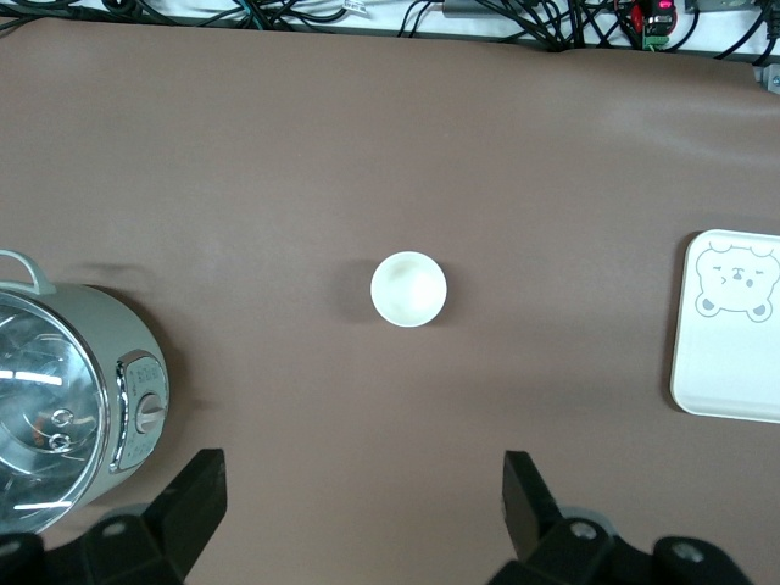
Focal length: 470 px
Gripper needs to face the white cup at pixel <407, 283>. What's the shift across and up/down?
Right: 0.025 m; up: 0.046 m.
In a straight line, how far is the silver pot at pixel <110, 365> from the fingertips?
0.386 m.
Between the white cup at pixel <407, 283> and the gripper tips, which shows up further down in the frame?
The gripper tips.
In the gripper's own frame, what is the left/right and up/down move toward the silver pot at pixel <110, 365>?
Left: 0.261 m; down: 0.027 m.
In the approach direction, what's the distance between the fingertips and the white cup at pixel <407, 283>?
0.367 m.
